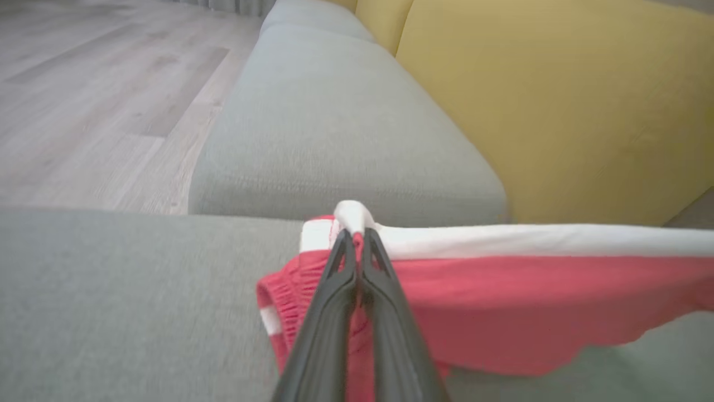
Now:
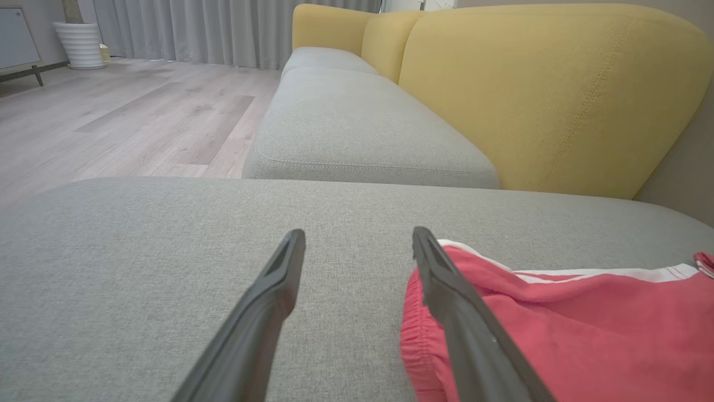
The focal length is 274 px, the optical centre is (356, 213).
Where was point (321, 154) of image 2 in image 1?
[295, 171]
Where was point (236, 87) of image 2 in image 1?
[209, 35]
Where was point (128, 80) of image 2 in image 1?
[79, 16]
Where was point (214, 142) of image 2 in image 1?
[176, 106]
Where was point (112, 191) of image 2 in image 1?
out of view
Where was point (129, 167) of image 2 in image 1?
[66, 136]
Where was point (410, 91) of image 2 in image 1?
[410, 69]
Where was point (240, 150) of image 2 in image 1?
[206, 120]
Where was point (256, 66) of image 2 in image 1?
[236, 10]
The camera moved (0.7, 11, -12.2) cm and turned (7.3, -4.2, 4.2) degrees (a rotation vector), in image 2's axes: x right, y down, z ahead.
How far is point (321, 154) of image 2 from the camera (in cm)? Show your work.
Same point in image 1: (295, 171)
Lens distortion: small
Corrected for the turn = (295, 171) rotated by (-7.3, 4.2, -4.2) degrees = (315, 210)
Disparity in y = 210 − 154 = 56 px
Pixels from centre = 210 − 213 = -3 px
Depth = (focal length × move down − pixels from centre × move ahead) ÷ disparity = (274 × 11 − (-3) × (-12.2)) ÷ 56 = (3014 − 36.6) ÷ 56 = 2977.4 ÷ 56 = 53.2 cm
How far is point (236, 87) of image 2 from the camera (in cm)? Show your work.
Same point in image 1: (209, 35)
Lens distortion: small
Corrected for the turn = (209, 35) rotated by (-7.3, 4.2, -4.2) degrees = (232, 95)
Disparity in y = 95 − 87 = 8 px, too small to triangulate
Estimated depth ≈ 232.4 cm
